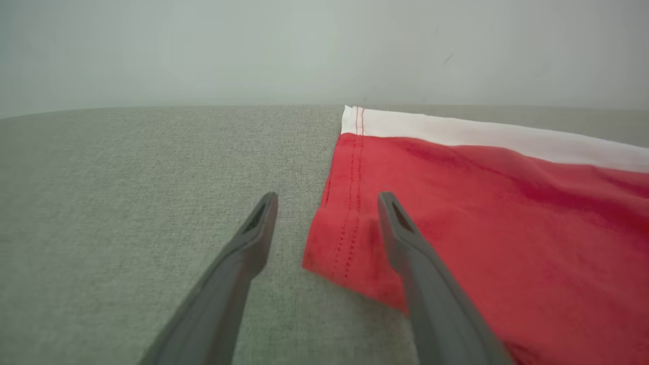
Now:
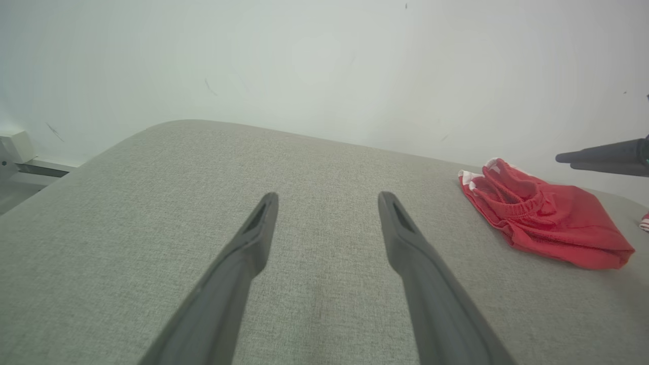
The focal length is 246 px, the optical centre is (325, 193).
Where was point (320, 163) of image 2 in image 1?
[170, 201]
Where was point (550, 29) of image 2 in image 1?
out of view
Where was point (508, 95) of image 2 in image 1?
out of view
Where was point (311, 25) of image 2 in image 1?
out of view
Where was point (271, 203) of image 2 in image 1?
on the gripper
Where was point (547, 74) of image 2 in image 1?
out of view
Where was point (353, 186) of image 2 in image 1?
hidden
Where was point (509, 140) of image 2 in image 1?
[556, 45]
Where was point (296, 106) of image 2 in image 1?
[183, 37]
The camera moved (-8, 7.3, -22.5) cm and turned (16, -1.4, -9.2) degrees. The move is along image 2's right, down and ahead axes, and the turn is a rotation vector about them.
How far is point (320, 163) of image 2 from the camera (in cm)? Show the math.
Same point in image 1: (170, 201)
Lens distortion: small
With the camera's turn undone = (170, 201) rotated by (-16, 1.4, 9.2) degrees = (168, 246)
Shift in x = 168 - 320 = -152 px
Pixels from centre = 168 - 325 = -157 px
Depth = (focal length * move right - pixels from centre * move ahead) / shift = (246 * (-8) - (-157) * (-22.5)) / (-152) = (-1968 - 3532.5) / (-152) = -5500.5 / (-152) = 36.2 cm
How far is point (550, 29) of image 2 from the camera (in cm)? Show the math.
Same point in image 1: out of view, so can't triangulate
Depth ~ 48.1 cm
